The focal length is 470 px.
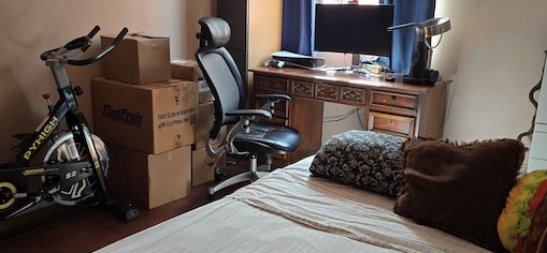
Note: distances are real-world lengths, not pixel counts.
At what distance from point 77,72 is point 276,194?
73.9 inches

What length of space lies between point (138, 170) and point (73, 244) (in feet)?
2.09

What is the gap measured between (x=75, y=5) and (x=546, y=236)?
111 inches

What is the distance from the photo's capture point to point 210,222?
1.65 meters

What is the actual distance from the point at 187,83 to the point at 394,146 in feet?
5.29

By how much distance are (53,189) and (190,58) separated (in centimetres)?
167

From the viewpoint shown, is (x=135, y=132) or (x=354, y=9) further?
(x=354, y=9)

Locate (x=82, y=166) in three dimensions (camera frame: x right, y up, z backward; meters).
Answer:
(-1.10, -0.23, -2.68)

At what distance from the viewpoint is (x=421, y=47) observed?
123 inches

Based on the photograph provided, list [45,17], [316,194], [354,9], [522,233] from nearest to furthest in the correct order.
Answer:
[522,233]
[316,194]
[45,17]
[354,9]

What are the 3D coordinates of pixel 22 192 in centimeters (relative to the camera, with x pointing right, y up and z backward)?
(-132, -35, -243)

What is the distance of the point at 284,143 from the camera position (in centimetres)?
300

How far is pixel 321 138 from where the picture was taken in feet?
13.3

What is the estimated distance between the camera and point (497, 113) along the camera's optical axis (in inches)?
130

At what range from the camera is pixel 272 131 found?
323 cm

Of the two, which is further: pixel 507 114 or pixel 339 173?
pixel 507 114

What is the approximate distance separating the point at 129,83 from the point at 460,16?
7.48ft

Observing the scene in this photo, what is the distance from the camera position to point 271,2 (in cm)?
394

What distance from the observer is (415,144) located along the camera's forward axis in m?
1.88

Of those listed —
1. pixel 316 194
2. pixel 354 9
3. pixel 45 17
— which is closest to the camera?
pixel 316 194

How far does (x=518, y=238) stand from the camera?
1.48m

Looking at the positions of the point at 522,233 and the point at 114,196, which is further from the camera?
the point at 114,196

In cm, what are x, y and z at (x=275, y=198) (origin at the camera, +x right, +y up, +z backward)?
(1, -28, -186)
